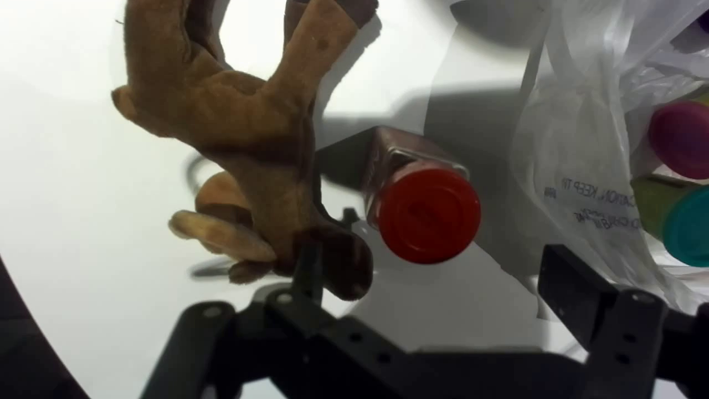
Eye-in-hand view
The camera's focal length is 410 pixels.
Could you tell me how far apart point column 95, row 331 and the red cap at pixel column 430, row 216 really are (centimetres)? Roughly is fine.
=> 28 centimetres.
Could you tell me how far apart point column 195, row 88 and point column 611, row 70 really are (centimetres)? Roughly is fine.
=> 19 centimetres.
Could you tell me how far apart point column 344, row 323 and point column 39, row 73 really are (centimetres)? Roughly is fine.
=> 26 centimetres.
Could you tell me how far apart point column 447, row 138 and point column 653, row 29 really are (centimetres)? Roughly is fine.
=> 12 centimetres.
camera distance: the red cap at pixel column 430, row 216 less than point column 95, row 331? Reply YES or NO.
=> YES.
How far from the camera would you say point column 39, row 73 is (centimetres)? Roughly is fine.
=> 25 centimetres.
